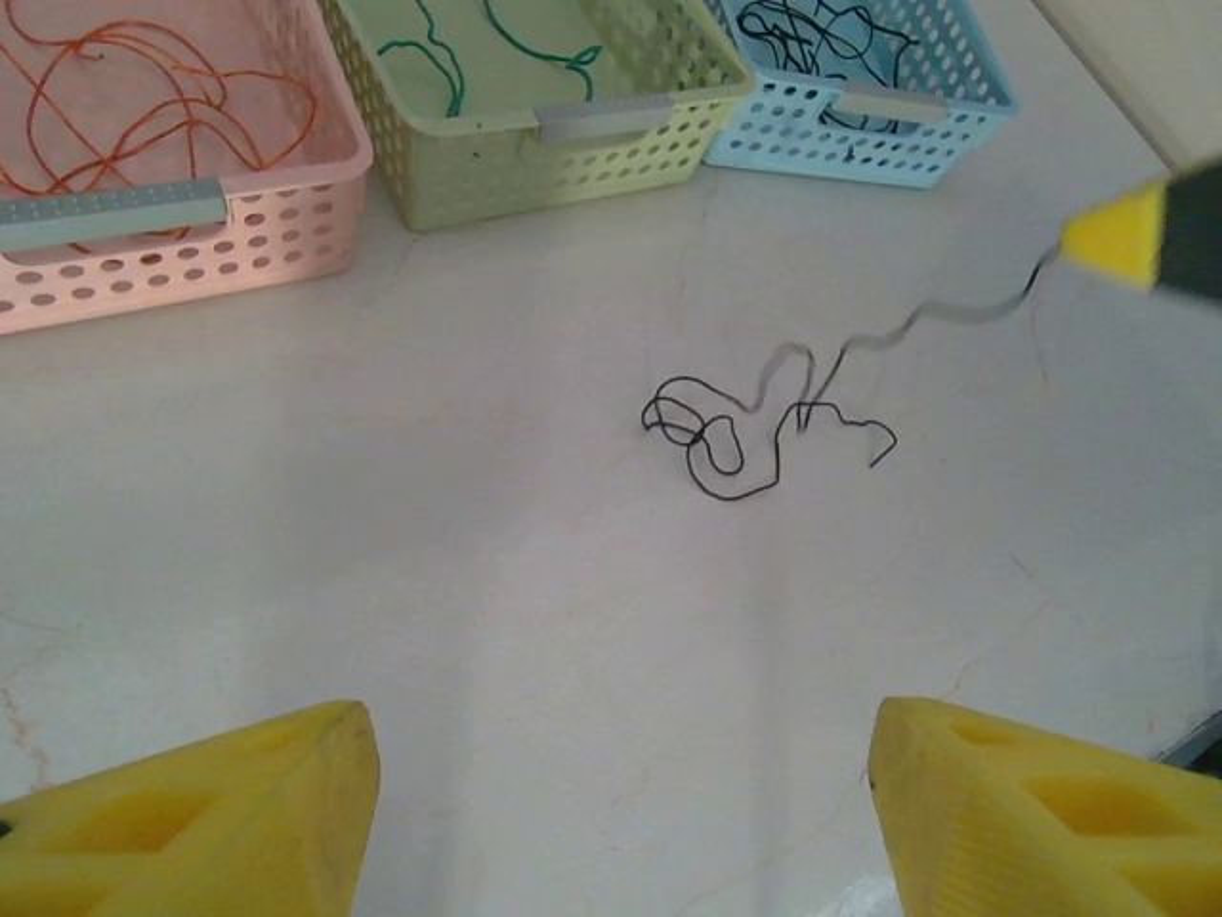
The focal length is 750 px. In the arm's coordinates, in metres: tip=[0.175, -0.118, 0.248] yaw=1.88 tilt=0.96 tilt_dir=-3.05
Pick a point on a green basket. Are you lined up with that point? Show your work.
Green basket: pixel (527, 144)
Going straight down, the gripper lands at: (449, 814)
Offset right in the picture: about 0.004 m
Offset up in the picture: about 0.301 m
Picture right, in the arm's axes = (cos(yaw), sin(yaw)) = (cos(1.88), sin(1.88)) = (-0.304, 0.953)
Picture up, in the arm's axes = (-sin(yaw), cos(yaw)) = (-0.953, -0.304)
Move = offset right * picture right + offset up * picture up = 0.004 * (-0.304, 0.953) + 0.301 * (-0.953, -0.304) = (-0.288, -0.088) m
New position = tip + move = (0.175, -0.118) + (-0.288, -0.088) = (-0.113, -0.206) m
Distance to move = sqrt((-0.288)^2 + (-0.088)^2) = 0.301 m
Lined up (within 0.02 m)? 0.301 >= 0.02, so no
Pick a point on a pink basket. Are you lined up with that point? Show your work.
Pink basket: pixel (287, 228)
Going straight down, the gripper lands at: (449, 814)
Offset right in the picture: about -0.099 m
Offset up in the picture: about 0.235 m
Picture right, in the arm's axes = (cos(yaw), sin(yaw)) = (cos(1.88), sin(1.88)) = (-0.304, 0.953)
Picture up, in the arm's axes = (-sin(yaw), cos(yaw)) = (-0.953, -0.304)
Move = offset right * picture right + offset up * picture up = -0.099 * (-0.304, 0.953) + 0.235 * (-0.953, -0.304) = (-0.194, -0.166) m
New position = tip + move = (0.175, -0.118) + (-0.194, -0.166) = (-0.019, -0.284) m
Distance to move = sqrt((-0.194)^2 + (-0.166)^2) = 0.255 m
Lined up (within 0.02 m)? 0.255 >= 0.02, so no
